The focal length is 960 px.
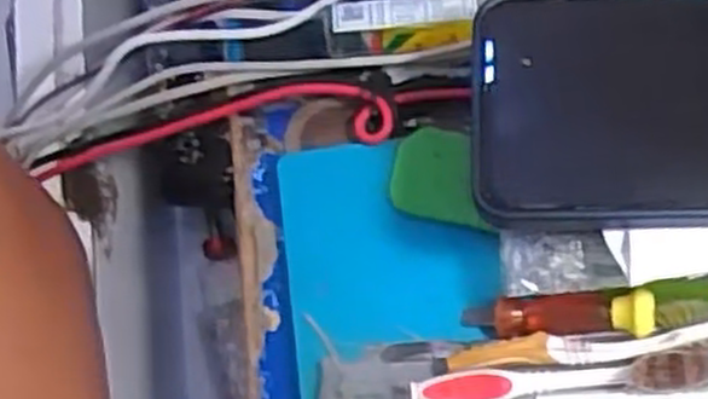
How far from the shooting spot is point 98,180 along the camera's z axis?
18.22 inches

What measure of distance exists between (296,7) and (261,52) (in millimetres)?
22

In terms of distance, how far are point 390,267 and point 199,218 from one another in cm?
22.9

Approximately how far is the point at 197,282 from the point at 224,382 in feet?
0.198

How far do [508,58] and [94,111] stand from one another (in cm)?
18.0

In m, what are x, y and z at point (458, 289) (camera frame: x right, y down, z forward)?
(0.038, 0.033, 0.344)

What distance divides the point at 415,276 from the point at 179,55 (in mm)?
127

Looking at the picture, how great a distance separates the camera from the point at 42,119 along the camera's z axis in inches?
16.43

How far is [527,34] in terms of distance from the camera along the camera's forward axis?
30.7 cm

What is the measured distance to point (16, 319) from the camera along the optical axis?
324mm

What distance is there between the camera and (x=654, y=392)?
31.6 cm

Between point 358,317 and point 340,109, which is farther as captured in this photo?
point 340,109

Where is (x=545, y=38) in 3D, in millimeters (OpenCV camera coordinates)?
(61, -51, 307)

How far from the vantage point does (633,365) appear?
1.028 ft

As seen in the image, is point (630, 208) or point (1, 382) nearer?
point (630, 208)

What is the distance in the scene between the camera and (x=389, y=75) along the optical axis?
1.223 feet

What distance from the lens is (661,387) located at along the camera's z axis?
0.312m

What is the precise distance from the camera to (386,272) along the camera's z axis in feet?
1.146

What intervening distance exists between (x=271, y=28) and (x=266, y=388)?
138 mm

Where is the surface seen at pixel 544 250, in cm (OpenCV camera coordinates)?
(6.3, 1.7, 31.4)

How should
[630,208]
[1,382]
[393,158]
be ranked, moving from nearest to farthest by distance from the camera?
[630,208] → [1,382] → [393,158]

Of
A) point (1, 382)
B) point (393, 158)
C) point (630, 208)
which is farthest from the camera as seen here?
point (393, 158)
